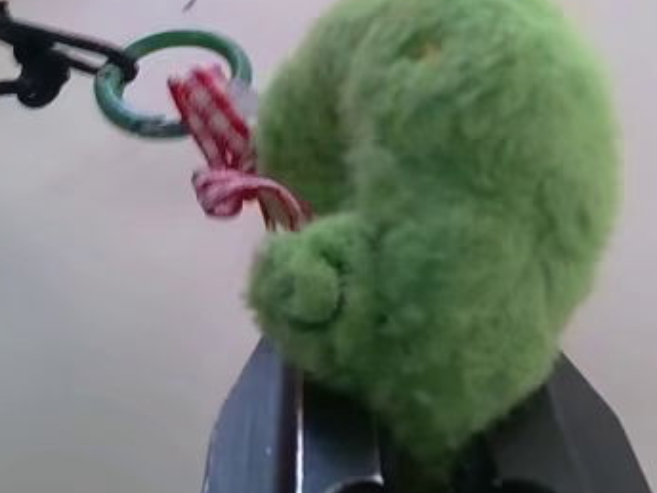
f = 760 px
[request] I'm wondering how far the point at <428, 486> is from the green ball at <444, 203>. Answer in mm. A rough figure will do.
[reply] 25
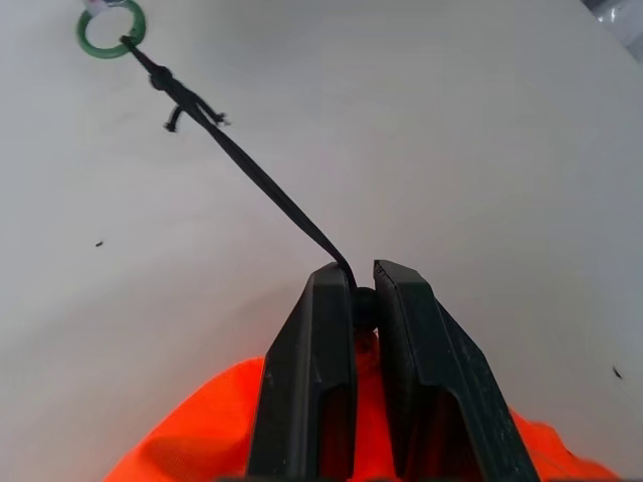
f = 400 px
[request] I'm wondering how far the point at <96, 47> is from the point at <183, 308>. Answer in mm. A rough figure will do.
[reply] 131
